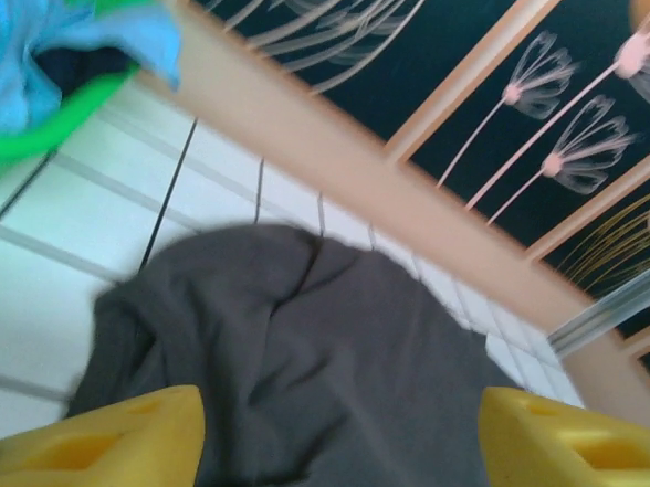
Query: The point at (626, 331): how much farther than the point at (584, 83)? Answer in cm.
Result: 26.0cm
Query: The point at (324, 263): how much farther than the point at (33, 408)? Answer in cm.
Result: 23.4cm
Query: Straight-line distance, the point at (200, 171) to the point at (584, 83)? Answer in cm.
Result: 52.3cm
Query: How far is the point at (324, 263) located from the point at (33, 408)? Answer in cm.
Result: 29.1cm
